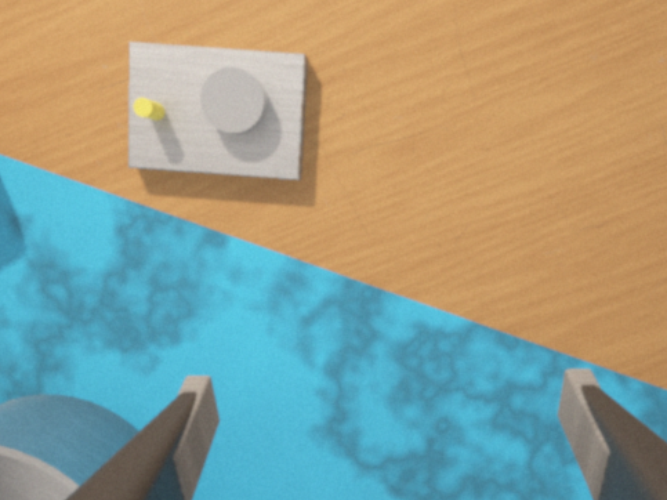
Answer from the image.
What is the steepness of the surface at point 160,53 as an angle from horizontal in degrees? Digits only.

0

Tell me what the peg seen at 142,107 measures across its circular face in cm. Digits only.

0.7

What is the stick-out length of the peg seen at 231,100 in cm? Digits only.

0.8

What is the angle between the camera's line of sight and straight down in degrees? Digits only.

9

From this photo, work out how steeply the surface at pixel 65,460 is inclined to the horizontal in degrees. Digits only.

89

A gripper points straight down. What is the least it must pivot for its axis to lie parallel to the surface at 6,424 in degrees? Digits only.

1

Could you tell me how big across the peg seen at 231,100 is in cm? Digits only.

2.4

